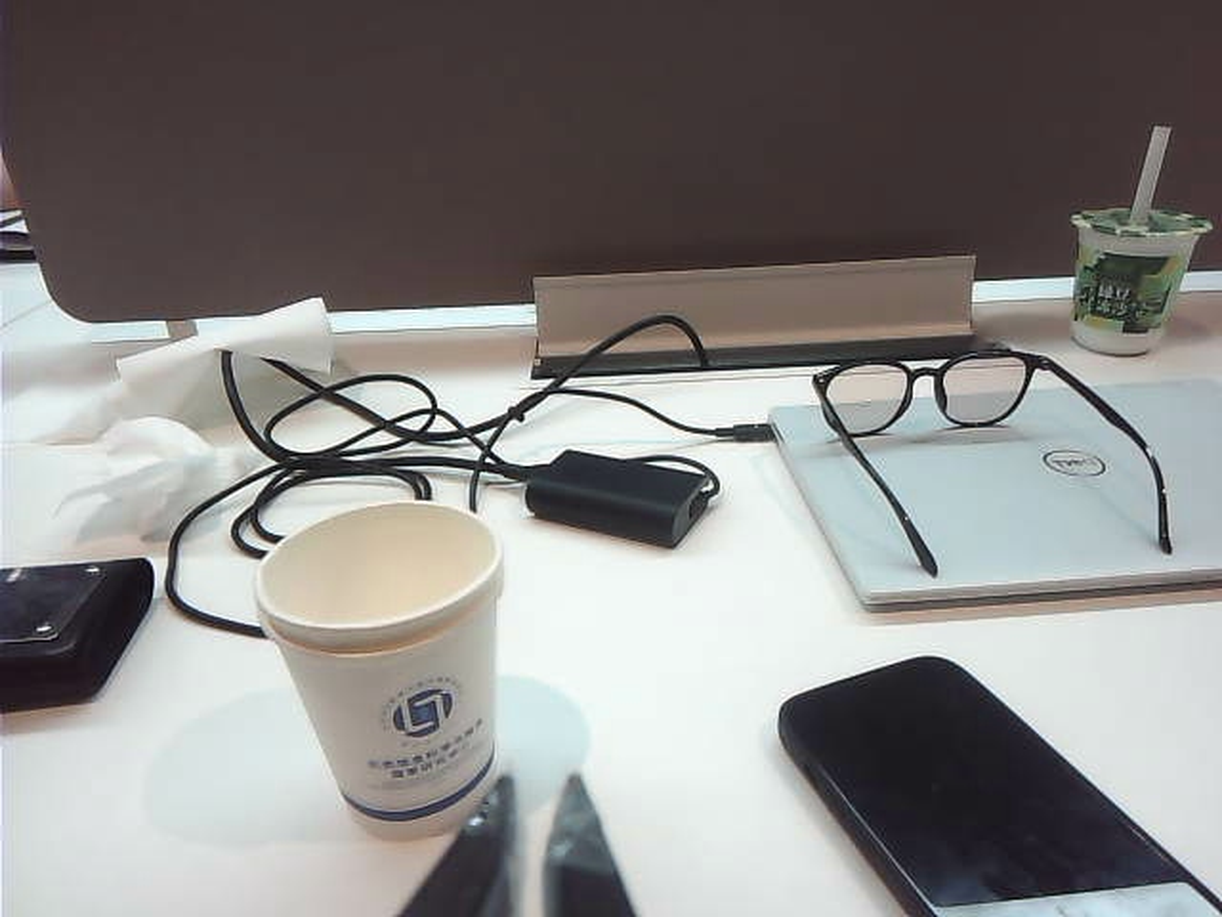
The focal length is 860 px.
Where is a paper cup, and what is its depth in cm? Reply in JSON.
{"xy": [392, 660], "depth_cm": 24.7}
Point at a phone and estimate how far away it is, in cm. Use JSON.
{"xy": [984, 791], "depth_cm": 28.7}
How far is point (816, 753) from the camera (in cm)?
30.3
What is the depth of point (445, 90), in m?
0.676
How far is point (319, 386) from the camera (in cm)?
65.0
